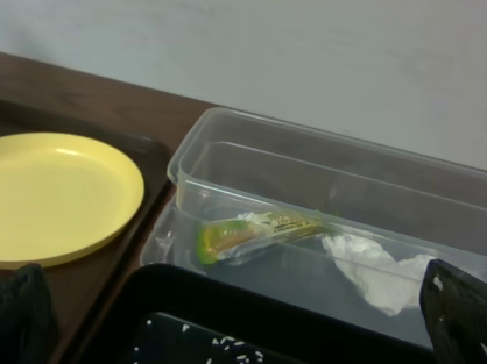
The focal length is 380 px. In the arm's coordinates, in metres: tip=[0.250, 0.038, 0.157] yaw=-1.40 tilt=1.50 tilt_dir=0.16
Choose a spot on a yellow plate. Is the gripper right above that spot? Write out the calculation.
Yellow plate: at (29, 198)
Where the gripper would land: below the image
Gap right in the image ≈ -0.162 m
Gap up in the image ≈ 0.218 m
Image right, in the arm's axes = (cos(yaw), sin(yaw)) = (cos(-1.40), sin(-1.40)) = (0.170, -0.985)
Image up, in the arm's axes = (-sin(yaw), cos(yaw)) = (0.985, 0.170)
Move = gap right × image right + gap up × image up = -0.162 × (0.170, -0.985) + 0.218 × (0.985, 0.170) = (0.187, 0.197) m
New position = tip + move = (0.250, 0.038) + (0.187, 0.197) = (0.437, 0.235) m
Length of the move = √(0.187² + 0.197²) = 0.272 m
Lined up (within 0.02 m)? 0.272 ≥ 0.02, so no
